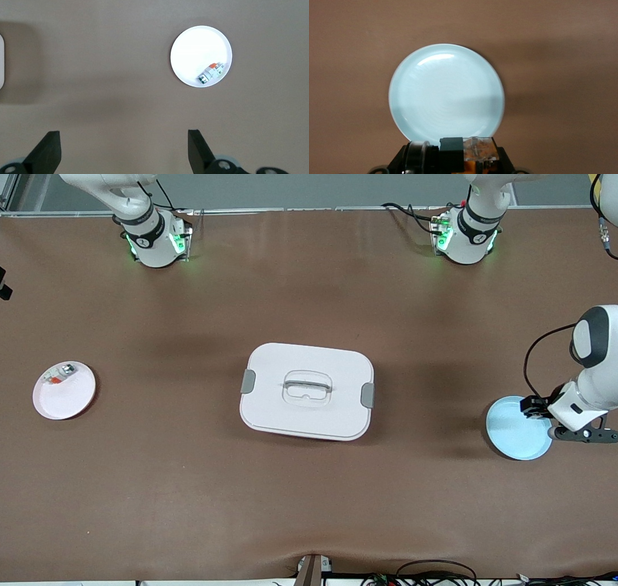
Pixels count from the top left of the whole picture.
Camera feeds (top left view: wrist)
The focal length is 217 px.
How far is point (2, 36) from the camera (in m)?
0.660
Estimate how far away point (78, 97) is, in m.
0.676
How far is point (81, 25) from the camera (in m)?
0.657
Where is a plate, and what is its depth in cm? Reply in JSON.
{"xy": [196, 51], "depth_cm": 65.8}
